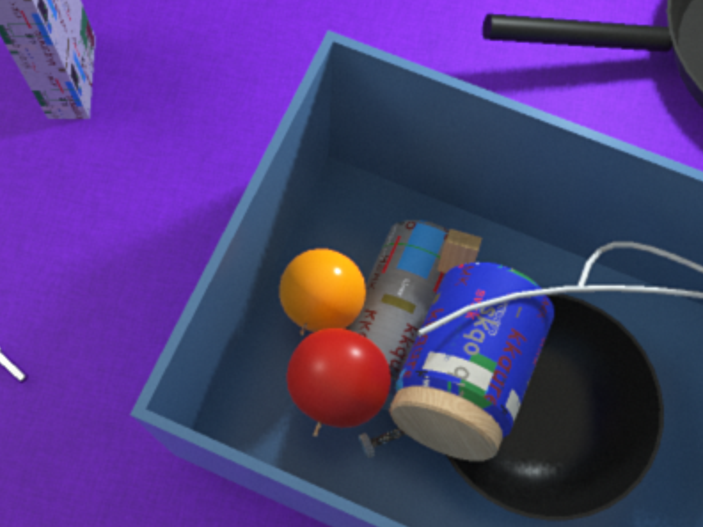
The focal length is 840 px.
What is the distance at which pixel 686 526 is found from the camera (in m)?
0.652

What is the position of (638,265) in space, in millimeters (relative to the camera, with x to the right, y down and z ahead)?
(236, 2, 704)

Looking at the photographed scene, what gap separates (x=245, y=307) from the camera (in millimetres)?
667

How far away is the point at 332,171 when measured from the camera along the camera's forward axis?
2.459 feet

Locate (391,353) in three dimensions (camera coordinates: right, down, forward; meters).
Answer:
(0.029, 0.067, 0.621)

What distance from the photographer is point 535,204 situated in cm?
68.5

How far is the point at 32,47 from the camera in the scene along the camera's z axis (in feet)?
2.164

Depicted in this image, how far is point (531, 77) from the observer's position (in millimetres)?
797

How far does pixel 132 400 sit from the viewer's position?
2.199 feet

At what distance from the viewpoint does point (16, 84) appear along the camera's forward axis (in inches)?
30.36

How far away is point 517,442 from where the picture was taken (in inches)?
26.21

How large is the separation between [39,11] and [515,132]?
361 mm

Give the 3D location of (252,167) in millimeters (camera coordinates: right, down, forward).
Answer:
(-88, -85, 751)
